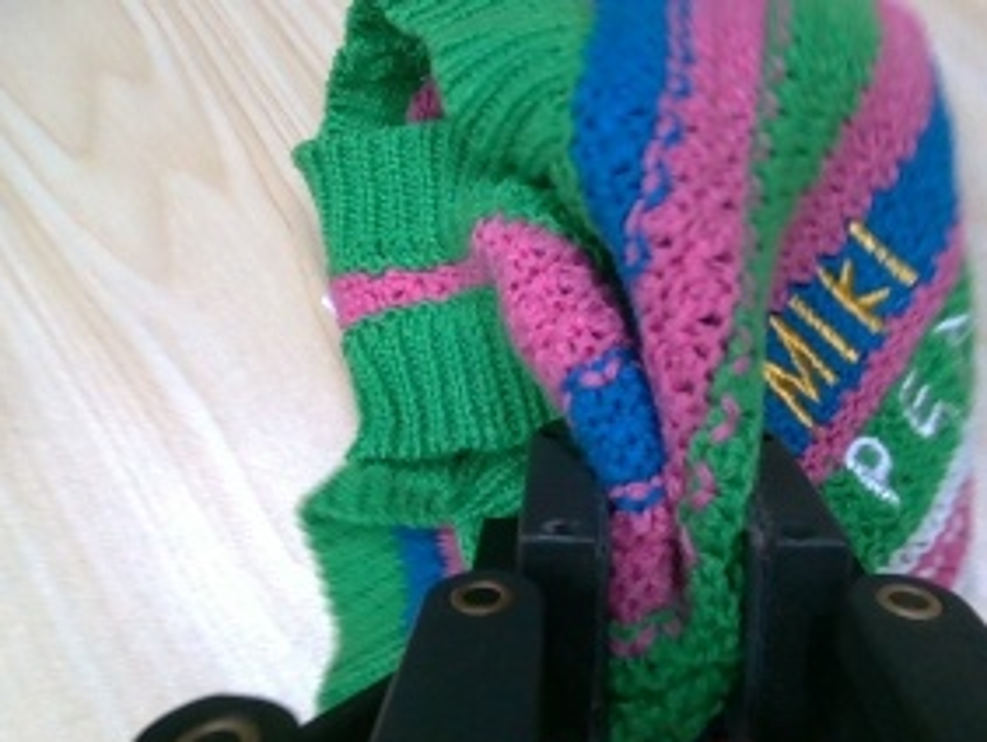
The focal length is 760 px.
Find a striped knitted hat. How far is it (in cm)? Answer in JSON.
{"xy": [631, 183], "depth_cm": 8.7}
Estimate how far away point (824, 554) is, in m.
0.072
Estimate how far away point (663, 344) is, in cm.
8.4
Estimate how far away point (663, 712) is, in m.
0.081
